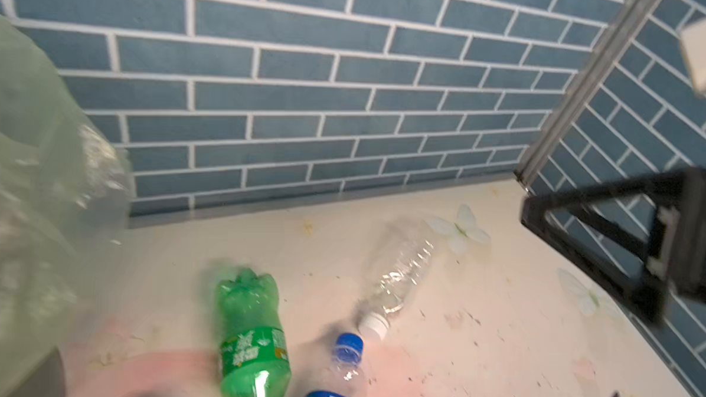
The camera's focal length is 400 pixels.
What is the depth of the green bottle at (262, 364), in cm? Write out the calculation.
Real size ≈ 5.7 cm
Opposite edges: (222, 366), (288, 363)
Apparent size = √((288 − 222)² + (366 − 363)²) = 66 px
Distance from the camera = focal length × real size ÷ apparent size = 400 × 5.7 ÷ 66 = 34.5 cm
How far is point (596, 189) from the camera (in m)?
0.188
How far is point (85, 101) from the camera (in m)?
0.382
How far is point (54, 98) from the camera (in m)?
0.176
